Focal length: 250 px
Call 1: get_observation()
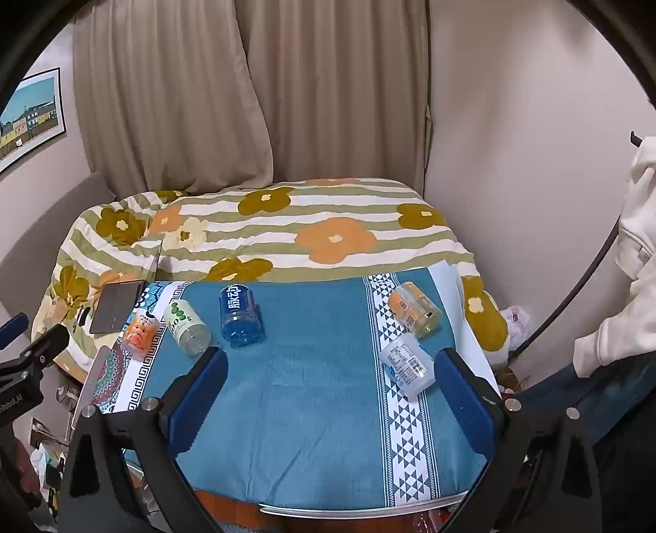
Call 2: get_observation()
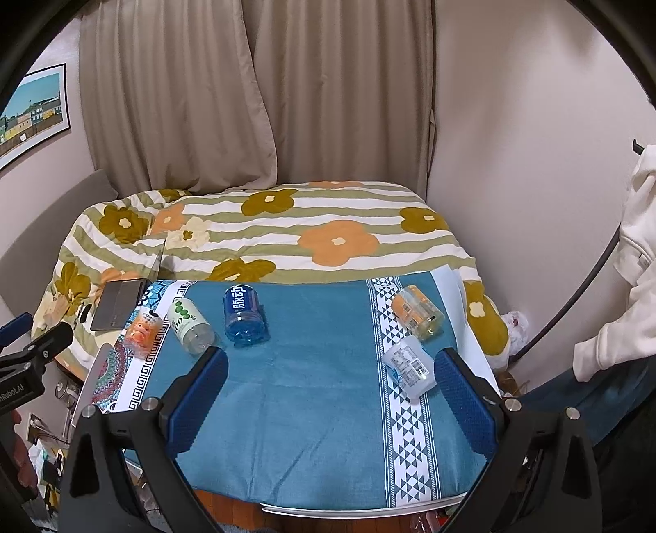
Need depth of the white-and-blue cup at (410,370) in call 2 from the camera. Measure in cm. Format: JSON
{"value_cm": 31}
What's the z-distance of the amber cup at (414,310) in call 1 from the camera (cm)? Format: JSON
{"value_cm": 38}
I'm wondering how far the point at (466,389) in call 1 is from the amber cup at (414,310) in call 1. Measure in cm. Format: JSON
{"value_cm": 31}
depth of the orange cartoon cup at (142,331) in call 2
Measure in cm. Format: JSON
{"value_cm": 36}
